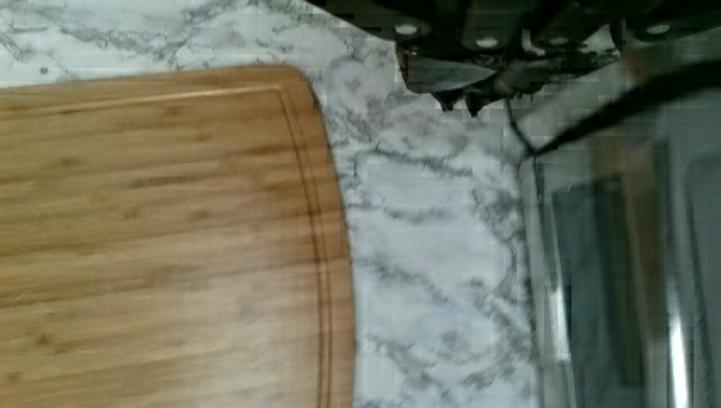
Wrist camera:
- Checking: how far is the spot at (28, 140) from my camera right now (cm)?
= 38.7
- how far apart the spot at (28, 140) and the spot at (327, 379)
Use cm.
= 28.3
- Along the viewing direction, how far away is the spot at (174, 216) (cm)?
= 39.2
